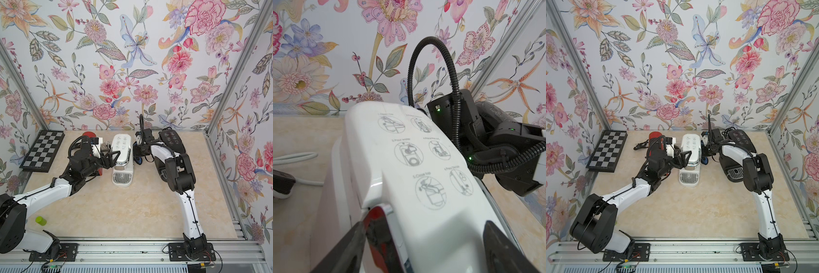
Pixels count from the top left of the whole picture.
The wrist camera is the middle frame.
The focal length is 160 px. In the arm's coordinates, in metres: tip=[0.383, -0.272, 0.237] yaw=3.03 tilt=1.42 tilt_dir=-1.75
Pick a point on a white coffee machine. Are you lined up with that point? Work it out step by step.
White coffee machine: pixel (411, 173)
Going straight down, the gripper lands at: (425, 231)
Offset right in the image ≈ -0.016 m
Offset up in the image ≈ 0.028 m
Image right, in the arm's axes = (cos(yaw), sin(yaw)) = (cos(3.03), sin(3.03)) = (-0.994, 0.111)
Image up, in the arm's axes = (-sin(yaw), cos(yaw)) = (-0.111, -0.994)
Move = offset right × image right + offset up × image up = -0.016 × (-0.994, 0.111) + 0.028 × (-0.111, -0.994) = (0.013, -0.030) m
Target = tip + move = (0.383, -0.272) + (0.013, -0.030) = (0.396, -0.302) m
Length of the move = √(0.013² + (-0.030)²) = 0.033 m
Lined up (within 0.02 m)? 0.033 ≥ 0.02, so no
